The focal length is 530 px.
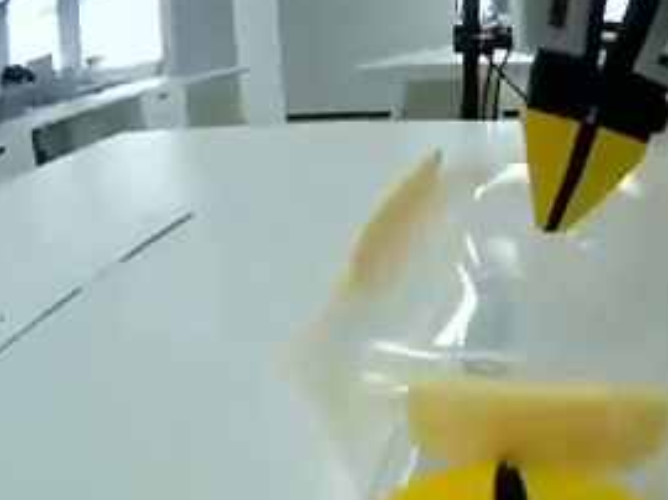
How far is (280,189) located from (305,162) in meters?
0.11

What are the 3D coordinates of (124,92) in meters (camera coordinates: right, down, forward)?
(-1.348, -0.905, 2.956)

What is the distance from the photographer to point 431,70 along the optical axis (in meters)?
2.12

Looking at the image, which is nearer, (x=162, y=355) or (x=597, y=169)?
(x=597, y=169)

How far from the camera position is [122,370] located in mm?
286

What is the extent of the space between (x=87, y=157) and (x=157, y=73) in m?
4.70

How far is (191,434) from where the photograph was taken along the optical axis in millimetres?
230

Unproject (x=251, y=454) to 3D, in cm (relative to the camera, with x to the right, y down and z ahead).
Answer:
(-4.0, 8.7, 21.4)

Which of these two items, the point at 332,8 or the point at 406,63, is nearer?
the point at 406,63

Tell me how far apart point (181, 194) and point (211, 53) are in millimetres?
4054

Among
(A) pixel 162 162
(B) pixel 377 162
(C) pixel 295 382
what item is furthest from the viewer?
(A) pixel 162 162

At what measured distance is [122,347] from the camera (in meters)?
0.31

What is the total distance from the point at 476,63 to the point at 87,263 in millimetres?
813

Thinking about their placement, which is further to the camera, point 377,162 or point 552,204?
point 377,162

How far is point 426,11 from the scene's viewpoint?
14.840 ft

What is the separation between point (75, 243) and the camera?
19.75 inches

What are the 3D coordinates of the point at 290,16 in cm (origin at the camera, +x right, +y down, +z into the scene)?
(-56.5, -234.9, 502.5)

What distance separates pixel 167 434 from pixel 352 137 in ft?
2.00

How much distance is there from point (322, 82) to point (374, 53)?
631mm

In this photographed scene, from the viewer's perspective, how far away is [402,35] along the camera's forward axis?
15.418 feet

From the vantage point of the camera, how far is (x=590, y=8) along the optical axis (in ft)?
0.50

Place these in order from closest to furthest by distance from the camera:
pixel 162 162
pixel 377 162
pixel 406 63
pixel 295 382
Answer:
1. pixel 295 382
2. pixel 377 162
3. pixel 162 162
4. pixel 406 63

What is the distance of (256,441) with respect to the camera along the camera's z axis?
22.2cm
